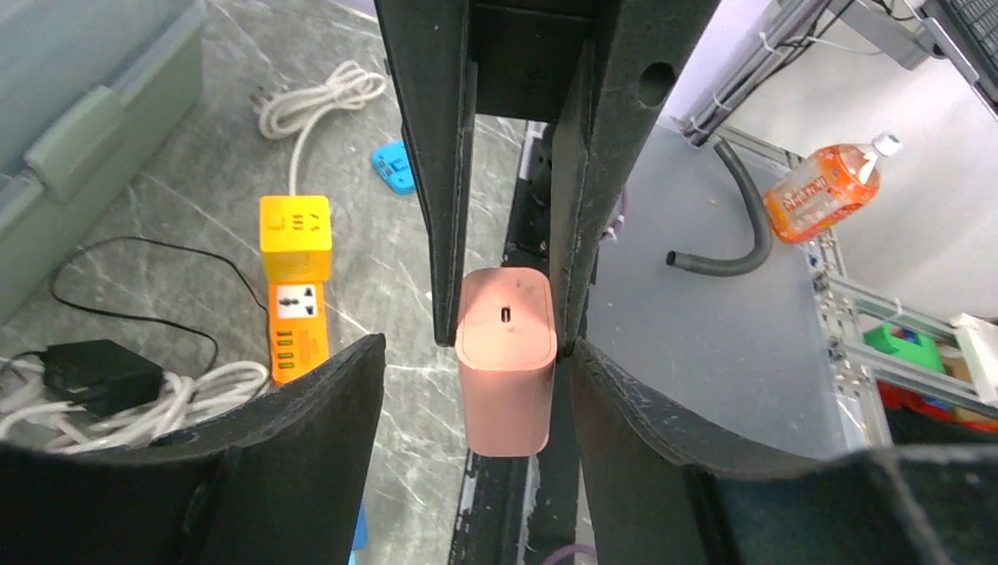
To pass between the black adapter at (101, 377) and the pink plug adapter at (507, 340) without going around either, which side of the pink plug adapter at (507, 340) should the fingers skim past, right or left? Left
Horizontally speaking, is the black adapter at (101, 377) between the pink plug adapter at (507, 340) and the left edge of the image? Yes
